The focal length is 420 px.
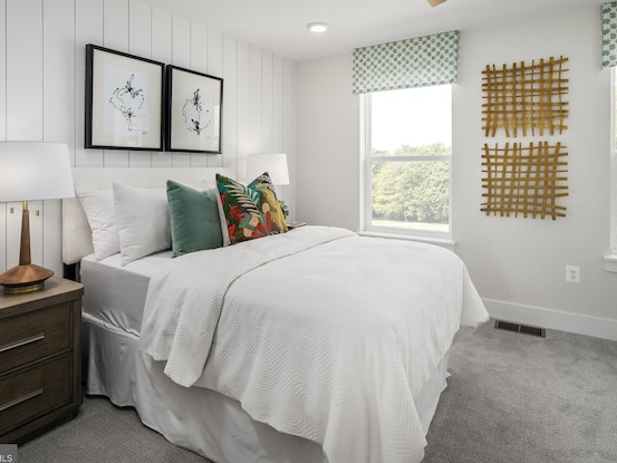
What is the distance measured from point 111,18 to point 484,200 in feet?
10.4

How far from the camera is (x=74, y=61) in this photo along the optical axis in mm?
2515

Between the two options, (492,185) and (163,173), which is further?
(492,185)

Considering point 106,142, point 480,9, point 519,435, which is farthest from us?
point 480,9

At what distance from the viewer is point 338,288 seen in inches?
62.7

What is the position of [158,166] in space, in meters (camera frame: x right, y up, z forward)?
(-1.11, 0.48, 3.09)

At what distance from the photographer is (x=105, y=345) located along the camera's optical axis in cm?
225

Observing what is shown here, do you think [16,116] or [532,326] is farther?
[532,326]

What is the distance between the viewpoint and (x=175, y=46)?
3.16 m

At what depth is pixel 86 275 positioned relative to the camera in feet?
7.71

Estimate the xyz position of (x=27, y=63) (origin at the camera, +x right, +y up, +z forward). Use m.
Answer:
(-1.55, 0.93, 2.28)

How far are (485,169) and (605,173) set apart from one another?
32.8 inches

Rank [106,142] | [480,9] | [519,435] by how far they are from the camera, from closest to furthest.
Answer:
[519,435] < [106,142] < [480,9]

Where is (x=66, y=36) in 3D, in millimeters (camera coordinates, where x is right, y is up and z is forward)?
(-1439, 1160, 2460)

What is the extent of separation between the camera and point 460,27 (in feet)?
11.7

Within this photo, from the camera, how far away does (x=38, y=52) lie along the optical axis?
2.33m

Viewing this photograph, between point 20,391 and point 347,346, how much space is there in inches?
59.6

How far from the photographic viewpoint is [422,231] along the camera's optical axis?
4083mm

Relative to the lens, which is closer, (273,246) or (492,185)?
(273,246)

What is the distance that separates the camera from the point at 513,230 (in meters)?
3.59

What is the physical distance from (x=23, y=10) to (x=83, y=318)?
1.73m

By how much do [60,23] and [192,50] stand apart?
105 centimetres

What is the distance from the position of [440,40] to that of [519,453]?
320 cm
